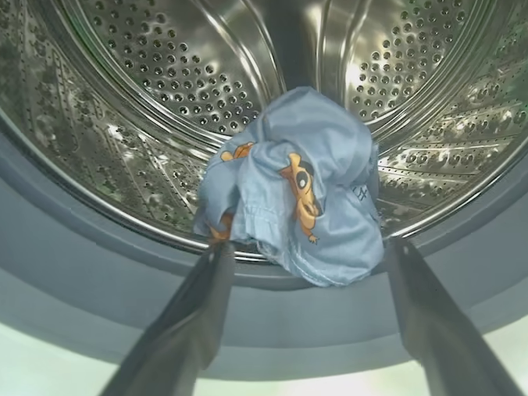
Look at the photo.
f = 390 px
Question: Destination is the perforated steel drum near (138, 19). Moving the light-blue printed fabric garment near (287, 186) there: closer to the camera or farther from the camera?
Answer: farther

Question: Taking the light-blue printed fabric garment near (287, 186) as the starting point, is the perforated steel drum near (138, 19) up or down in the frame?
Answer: up

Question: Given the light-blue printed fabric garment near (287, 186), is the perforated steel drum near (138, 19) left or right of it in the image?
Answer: left

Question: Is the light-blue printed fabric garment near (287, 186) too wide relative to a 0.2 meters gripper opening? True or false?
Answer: false

